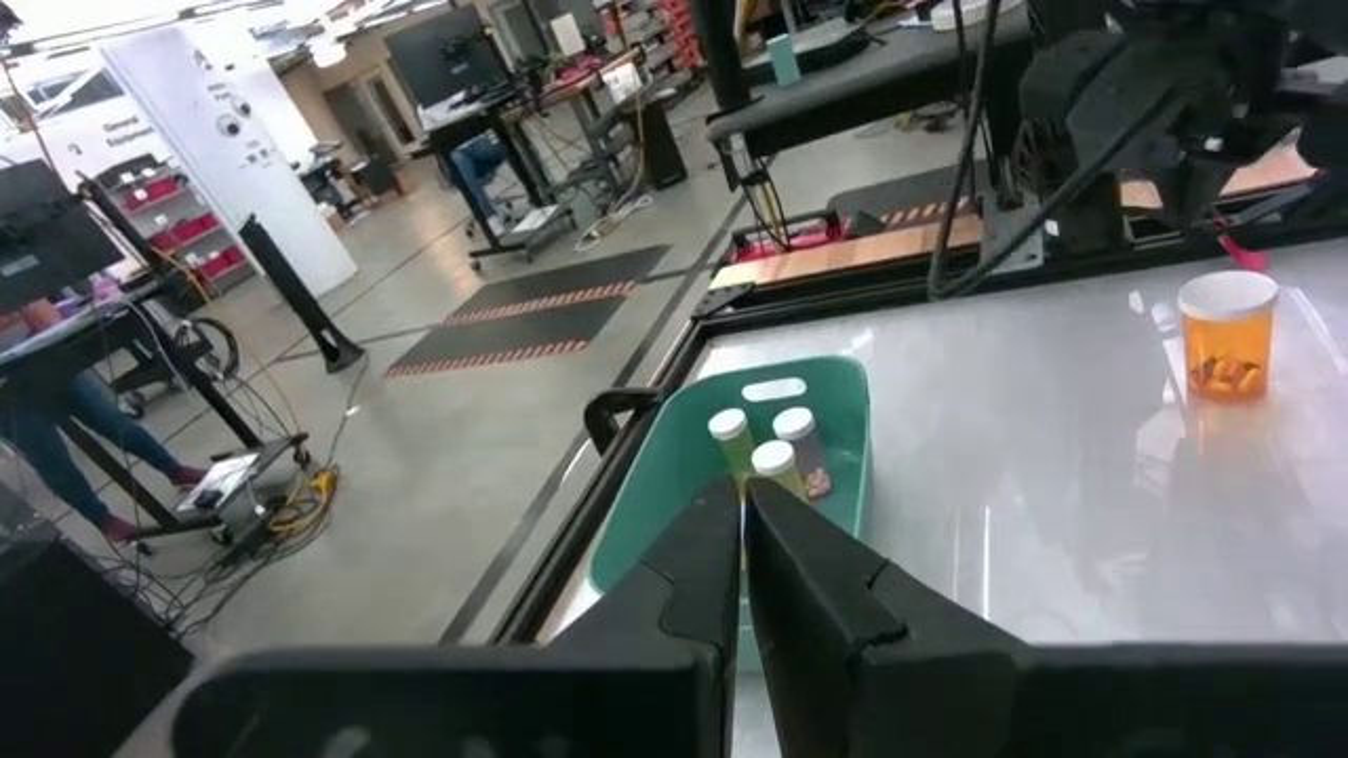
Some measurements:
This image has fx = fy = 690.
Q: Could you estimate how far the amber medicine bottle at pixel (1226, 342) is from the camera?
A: 15.3 in.
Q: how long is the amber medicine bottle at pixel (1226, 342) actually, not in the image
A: Approximately 3.0 in.
